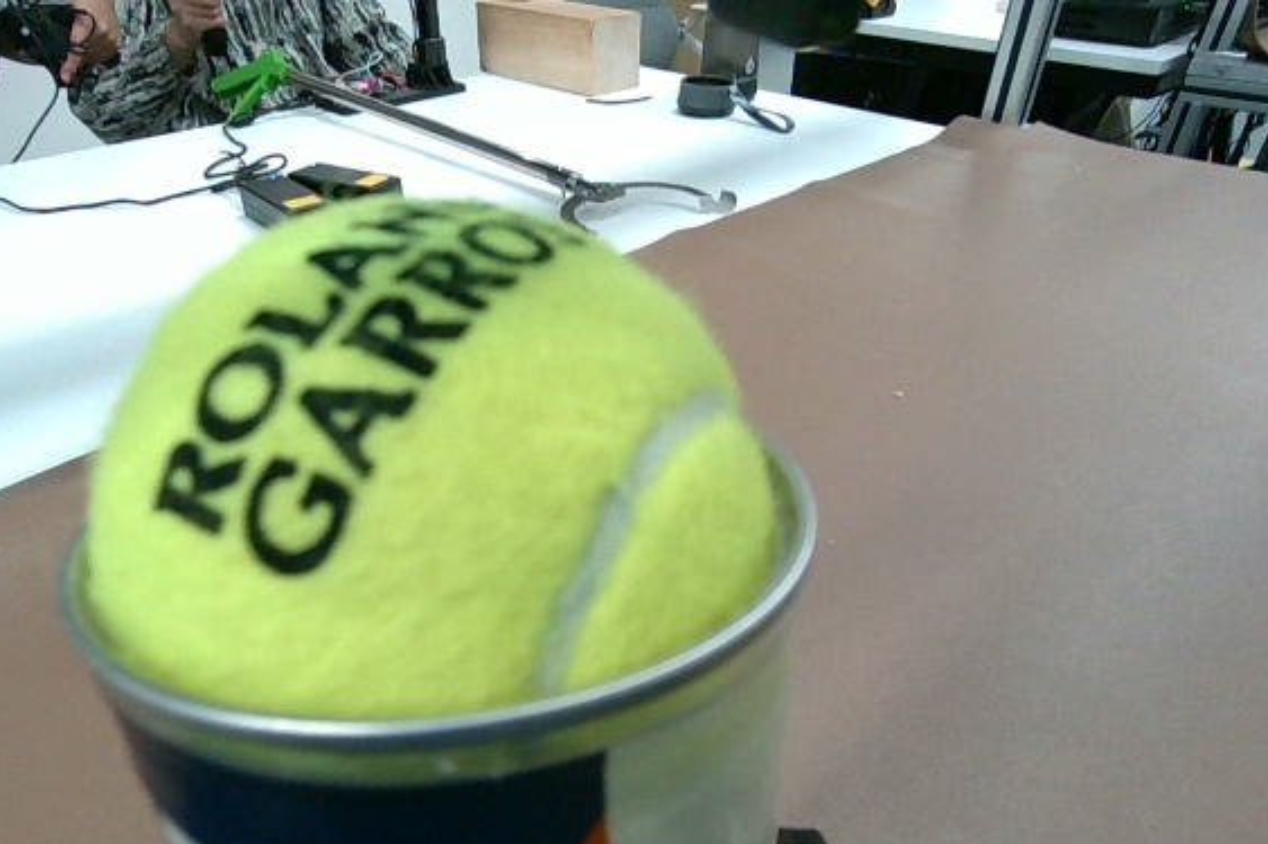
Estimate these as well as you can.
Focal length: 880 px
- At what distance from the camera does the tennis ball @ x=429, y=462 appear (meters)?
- Roughly 0.082 m
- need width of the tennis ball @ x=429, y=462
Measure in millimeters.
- Roughly 72 mm
